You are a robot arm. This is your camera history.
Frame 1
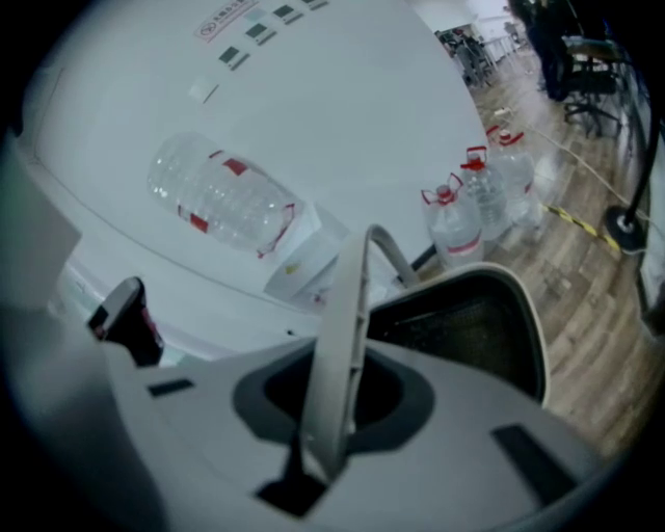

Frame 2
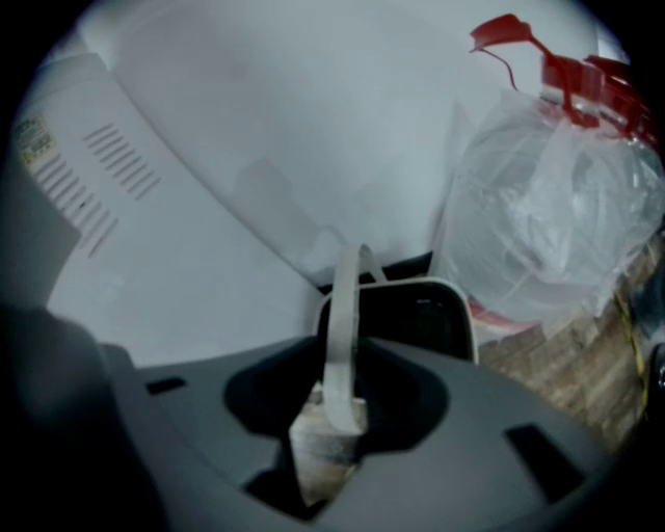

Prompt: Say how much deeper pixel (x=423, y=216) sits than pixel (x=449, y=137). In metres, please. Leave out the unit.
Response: 0.118

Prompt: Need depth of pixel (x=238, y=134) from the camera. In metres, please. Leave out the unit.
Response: 0.152

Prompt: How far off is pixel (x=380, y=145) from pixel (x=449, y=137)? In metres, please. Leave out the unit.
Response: 0.108

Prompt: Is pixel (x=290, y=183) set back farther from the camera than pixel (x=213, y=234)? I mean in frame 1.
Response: yep

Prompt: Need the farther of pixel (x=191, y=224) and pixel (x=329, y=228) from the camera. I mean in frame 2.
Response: pixel (x=329, y=228)

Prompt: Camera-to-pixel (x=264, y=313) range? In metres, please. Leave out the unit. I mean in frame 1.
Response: 0.902

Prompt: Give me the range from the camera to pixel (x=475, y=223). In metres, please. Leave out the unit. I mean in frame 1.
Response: 0.560

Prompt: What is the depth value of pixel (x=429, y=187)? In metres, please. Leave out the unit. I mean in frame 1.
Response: 0.670

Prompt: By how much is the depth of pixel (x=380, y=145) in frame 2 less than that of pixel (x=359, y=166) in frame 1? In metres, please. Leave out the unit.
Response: 0.400

